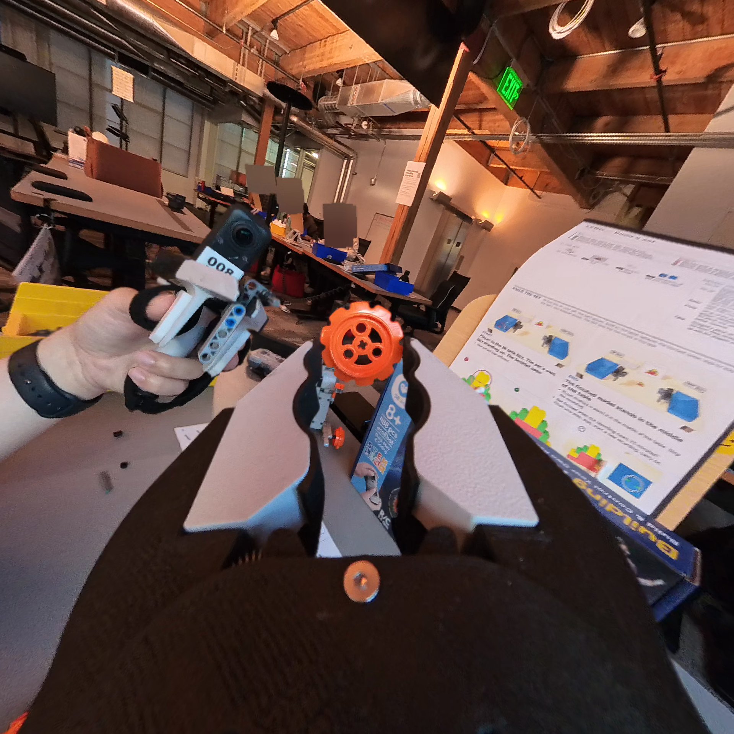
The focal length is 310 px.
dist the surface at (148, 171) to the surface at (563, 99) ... 4.99 m
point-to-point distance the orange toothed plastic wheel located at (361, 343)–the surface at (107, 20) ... 7.80 m
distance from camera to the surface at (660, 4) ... 2.53 m
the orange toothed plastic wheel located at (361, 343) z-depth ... 0.15 m
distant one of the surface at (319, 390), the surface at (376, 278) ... the surface at (376, 278)
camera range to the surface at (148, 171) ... 2.29 m
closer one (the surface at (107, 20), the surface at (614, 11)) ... the surface at (614, 11)
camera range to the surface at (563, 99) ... 4.04 m
